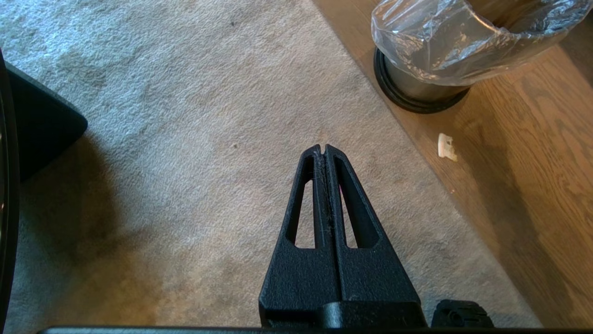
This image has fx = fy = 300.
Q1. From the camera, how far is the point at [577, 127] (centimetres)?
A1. Approx. 69.9 cm.

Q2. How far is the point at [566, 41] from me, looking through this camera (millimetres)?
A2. Approx. 716 mm.

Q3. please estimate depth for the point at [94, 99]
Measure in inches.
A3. Approx. 26.5 in.

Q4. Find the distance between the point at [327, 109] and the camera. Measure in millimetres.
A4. Approx. 689 mm.

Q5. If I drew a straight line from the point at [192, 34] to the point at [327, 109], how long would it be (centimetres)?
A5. Approx. 35.9 cm.

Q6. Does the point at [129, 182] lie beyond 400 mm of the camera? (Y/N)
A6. Y.

